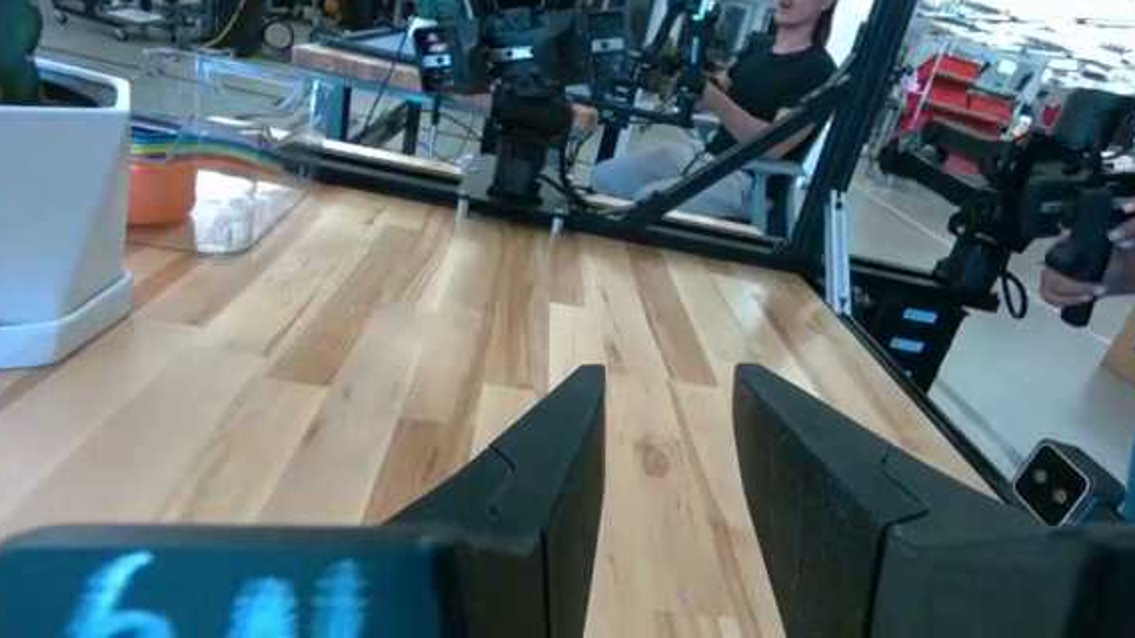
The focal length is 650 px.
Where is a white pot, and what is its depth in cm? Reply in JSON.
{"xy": [50, 161], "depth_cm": 30.8}
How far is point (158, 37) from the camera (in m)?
3.954
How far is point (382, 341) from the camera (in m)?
0.446
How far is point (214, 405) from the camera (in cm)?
34.7
